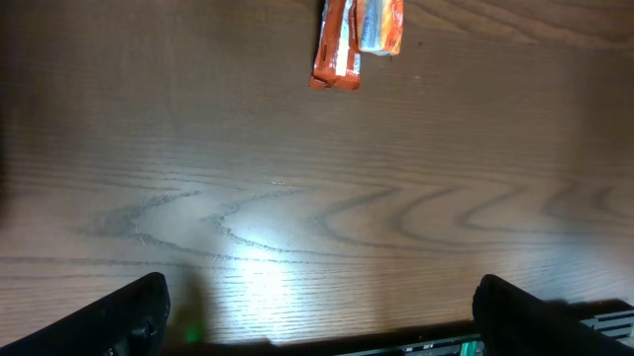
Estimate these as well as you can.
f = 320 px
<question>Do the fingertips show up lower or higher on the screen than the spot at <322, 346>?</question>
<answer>higher</answer>
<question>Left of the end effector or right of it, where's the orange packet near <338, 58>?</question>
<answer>right</answer>
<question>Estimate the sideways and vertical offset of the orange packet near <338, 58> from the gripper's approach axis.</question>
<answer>right by 18 mm; up by 40 mm</answer>
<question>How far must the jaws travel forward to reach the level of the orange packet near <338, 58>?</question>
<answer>~255 mm</answer>
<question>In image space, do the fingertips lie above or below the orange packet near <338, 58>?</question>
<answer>below</answer>
